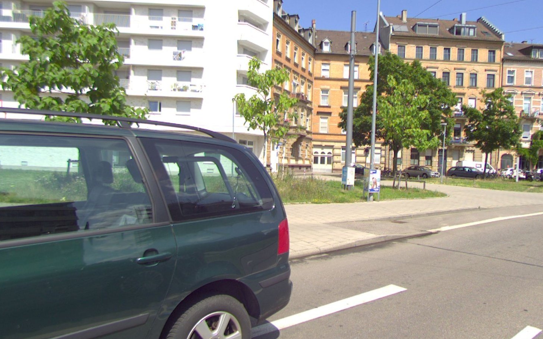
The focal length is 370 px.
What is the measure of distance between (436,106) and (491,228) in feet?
92.3

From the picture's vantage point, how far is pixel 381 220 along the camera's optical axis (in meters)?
10.7

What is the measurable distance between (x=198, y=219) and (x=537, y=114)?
195 feet

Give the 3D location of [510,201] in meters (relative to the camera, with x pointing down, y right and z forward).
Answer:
(1.46, 11.53, 17.39)

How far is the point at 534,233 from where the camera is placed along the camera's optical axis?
890 cm

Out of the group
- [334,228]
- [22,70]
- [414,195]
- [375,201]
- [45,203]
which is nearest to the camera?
[45,203]

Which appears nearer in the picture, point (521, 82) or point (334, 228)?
point (334, 228)

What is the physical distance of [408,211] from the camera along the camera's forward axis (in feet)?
40.2

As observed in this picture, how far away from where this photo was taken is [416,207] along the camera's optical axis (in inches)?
518

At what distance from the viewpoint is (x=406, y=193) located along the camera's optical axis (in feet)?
59.6

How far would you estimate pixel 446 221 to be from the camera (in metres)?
10.8

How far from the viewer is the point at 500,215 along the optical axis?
12268 mm

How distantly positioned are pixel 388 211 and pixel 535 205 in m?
8.91

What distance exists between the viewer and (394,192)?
19.3 m

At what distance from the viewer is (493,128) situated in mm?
33556

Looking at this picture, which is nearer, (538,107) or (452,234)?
(452,234)

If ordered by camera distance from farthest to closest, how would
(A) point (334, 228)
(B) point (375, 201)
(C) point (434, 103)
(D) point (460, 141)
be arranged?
1. (D) point (460, 141)
2. (C) point (434, 103)
3. (B) point (375, 201)
4. (A) point (334, 228)

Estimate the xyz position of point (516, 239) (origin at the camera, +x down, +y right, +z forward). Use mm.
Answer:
(1505, 5485, 8041)

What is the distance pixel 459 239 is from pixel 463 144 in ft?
158

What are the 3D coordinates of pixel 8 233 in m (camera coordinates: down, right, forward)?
(0.50, -2.12, 3.10)

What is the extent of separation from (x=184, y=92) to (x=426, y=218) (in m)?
28.0

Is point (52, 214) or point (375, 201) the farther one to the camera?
point (375, 201)

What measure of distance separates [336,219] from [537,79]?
181 ft
